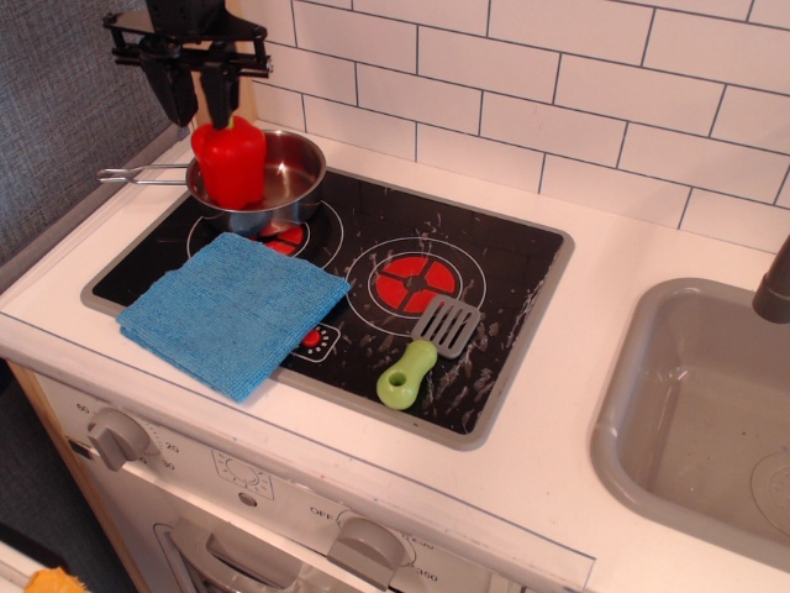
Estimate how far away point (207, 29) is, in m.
0.440
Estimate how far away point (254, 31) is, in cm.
43.6
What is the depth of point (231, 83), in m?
0.457
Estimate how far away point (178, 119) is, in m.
0.482
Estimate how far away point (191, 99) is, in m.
0.495
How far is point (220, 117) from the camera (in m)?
0.473
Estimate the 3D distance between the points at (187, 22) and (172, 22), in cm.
0.9
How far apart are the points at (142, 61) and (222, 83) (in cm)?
5.1
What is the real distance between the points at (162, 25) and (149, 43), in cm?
2.3
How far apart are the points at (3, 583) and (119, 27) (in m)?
0.322
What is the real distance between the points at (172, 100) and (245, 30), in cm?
7.0
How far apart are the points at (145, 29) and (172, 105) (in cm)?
4.9
